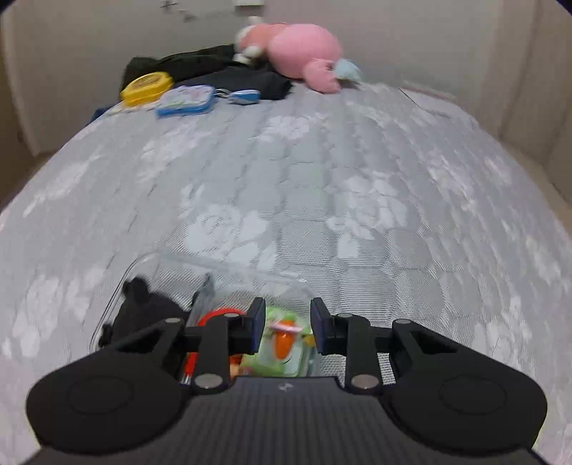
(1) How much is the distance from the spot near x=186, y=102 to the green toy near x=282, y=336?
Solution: ~62.1 centimetres
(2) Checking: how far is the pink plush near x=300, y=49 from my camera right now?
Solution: ~71.7 centimetres
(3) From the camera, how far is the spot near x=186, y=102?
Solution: ~57.8 centimetres
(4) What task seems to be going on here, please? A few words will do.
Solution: Sorting toys with a clear bin
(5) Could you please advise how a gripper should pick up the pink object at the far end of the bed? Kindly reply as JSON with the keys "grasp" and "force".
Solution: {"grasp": "close around the middle of its rounded body", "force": "gentle, as it looks soft"}
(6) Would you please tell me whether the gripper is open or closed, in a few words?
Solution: It is open
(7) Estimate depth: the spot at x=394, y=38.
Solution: ~85.0 centimetres
